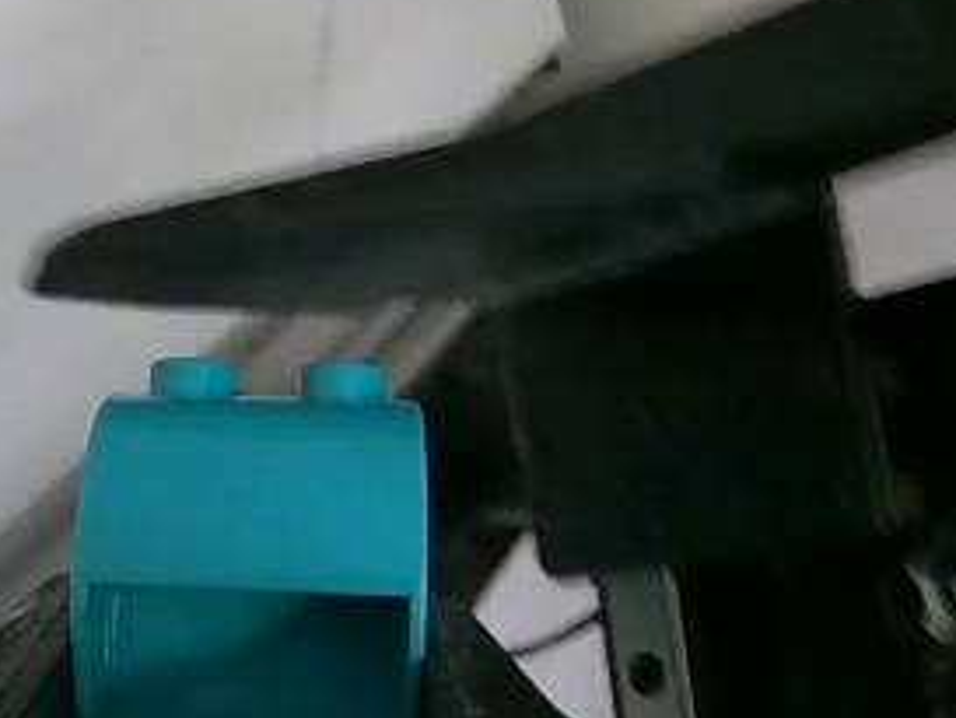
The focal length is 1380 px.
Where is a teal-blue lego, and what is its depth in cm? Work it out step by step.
Location: (250, 530)
Edges: (77, 564), (430, 578)
Apparent size = √((430 − 77)² + (578 − 564)²) = 353 px
Physical size ≈ 3.2 cm
Distance from the camera = focal length × physical size ÷ apparent size = 1380 × 3.2 ÷ 353 = 12.5 cm
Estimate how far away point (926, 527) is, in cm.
16.5
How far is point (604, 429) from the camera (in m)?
0.184
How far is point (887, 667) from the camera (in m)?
0.167
